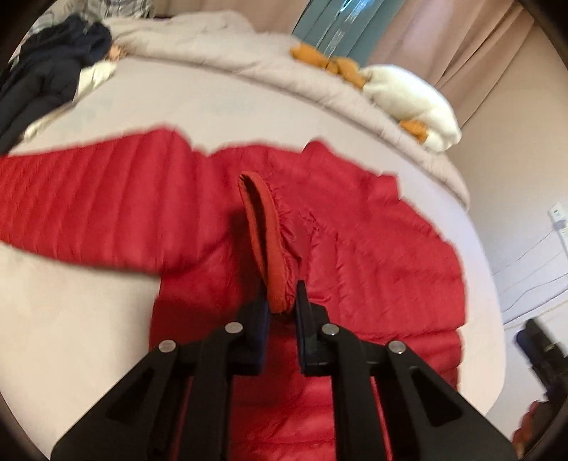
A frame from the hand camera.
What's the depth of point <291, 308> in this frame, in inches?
4.3in
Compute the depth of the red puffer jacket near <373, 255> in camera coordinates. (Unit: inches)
10.1in
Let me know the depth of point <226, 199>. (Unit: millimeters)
198mm
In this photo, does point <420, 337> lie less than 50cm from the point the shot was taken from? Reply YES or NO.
YES
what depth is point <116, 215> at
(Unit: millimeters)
131mm
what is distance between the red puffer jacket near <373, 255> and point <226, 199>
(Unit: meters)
0.186m
